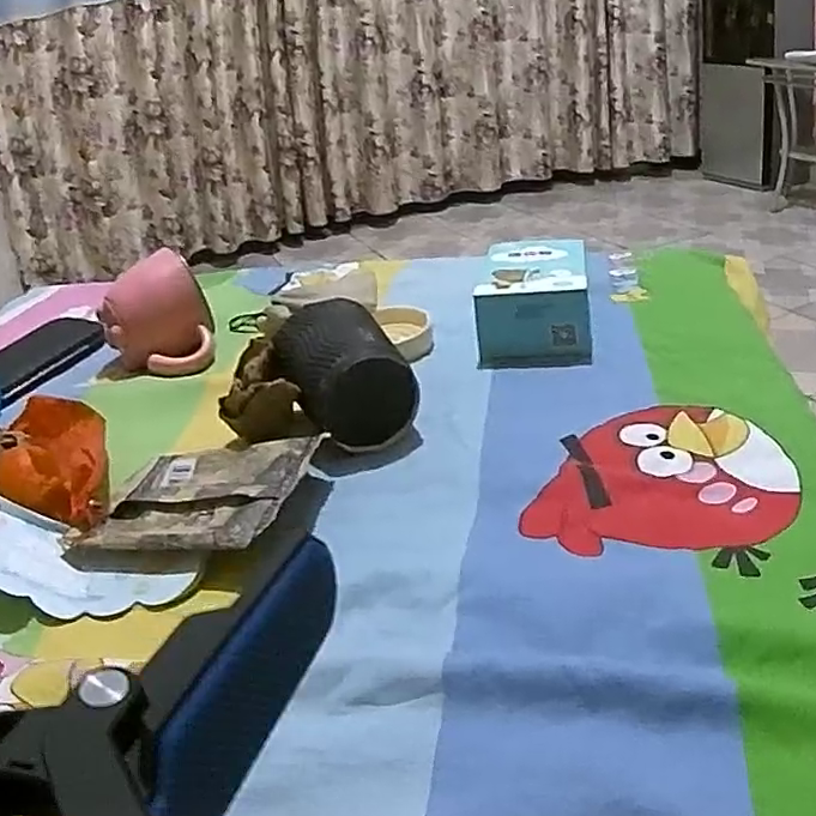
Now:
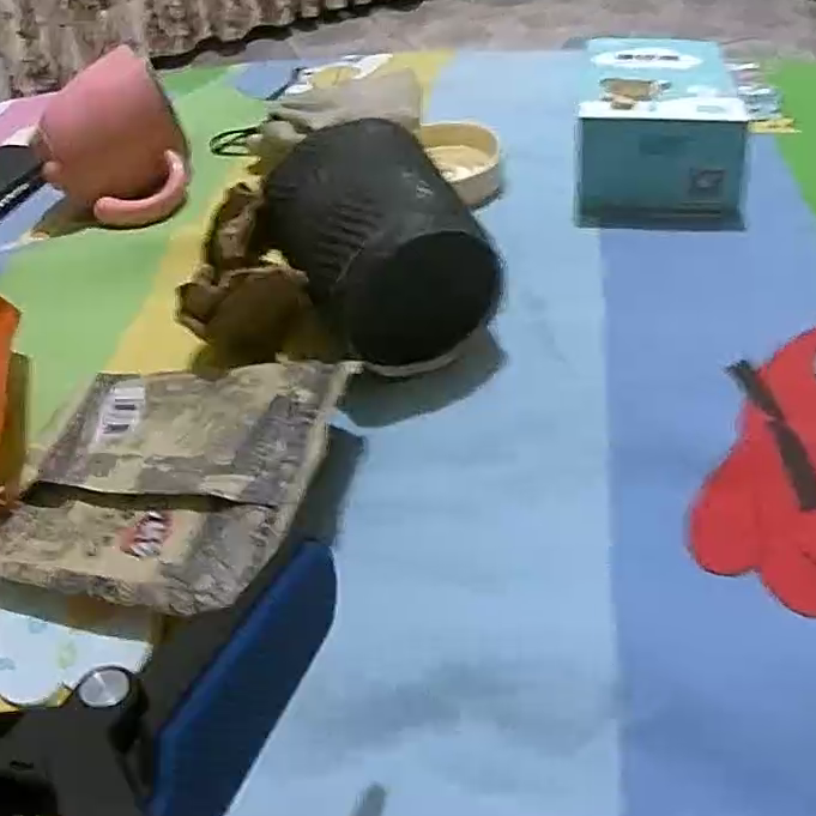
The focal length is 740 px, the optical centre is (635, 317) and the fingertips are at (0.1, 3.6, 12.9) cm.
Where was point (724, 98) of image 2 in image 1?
[574, 276]
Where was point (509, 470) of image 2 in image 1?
[417, 496]
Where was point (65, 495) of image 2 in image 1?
[144, 509]
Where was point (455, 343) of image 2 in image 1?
[392, 434]
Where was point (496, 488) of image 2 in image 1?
[408, 504]
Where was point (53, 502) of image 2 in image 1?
[134, 515]
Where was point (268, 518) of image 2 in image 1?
[273, 503]
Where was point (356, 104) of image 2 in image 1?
[331, 294]
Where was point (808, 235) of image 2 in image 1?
[637, 364]
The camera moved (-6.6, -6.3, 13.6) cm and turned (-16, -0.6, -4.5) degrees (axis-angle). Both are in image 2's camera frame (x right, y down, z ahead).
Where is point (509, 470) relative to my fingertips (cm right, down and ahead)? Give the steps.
Same point in image 1: (417, 496)
Lens distortion: small
With the camera's turn undone = (417, 496) rotated by (16, 0.6, 4.5) degrees = (426, 269)
Shift in y = 269 − 470 = -201 px
Pixels from centre = 269 − 317 = -48 px
Depth = (focal length × move down − pixels from centre × move ahead) ÷ shift = (740 × (-6.3) − (-48) × 13.6) ÷ (-201) = (-4662 − (-652.8)) ÷ (-201) = -4009.2 ÷ (-201) = 19.9 cm
Right of the camera = (x − centre x) × depth ÷ focal length = (509 − 635) × 19.9 ÷ 740 = -3.4 cm
Down from the camera = (y − centre y) × depth ÷ focal length = (470 − 317) × 19.9 ÷ 740 = 4.1 cm
Offset = (right, down, depth) − fingertips = (-3.4, 4.1, 19.9) − (0.1, 3.6, 12.9) = (-3.5, 0.5, 7.0) cm
Would closing now pinch that exact spot? no
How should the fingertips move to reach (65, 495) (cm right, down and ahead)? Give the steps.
Same point in image 1: (144, 509)
Lens distortion: significant, but it mostly cancels in the depth
With the camera's turn undone = (144, 509) rotated by (16, 0.6, 4.5) degrees = (162, 261)
Shift in y = 261 − 495 = -234 px
Pixels from centre = 261 − 317 = -56 px
Depth = (focal length × move down − pixels from centre × move ahead) ÷ shift = (740 × (-6.3) − (-56) × 13.6) ÷ (-234) = (-4662 − (-761.6)) ÷ (-234) = -3900.4 ÷ (-234) = 16.7 cm
Right of the camera ≈ -17.0 cm
Down from the camera ≈ 5.3 cm
Offset = (right, down, depth) − fingertips = (-17.0, 5.3, 16.7) − (0.1, 3.6, 12.9) = (-17.1, 1.7, 3.8) cm
Would closing now pinch that exact spot? no
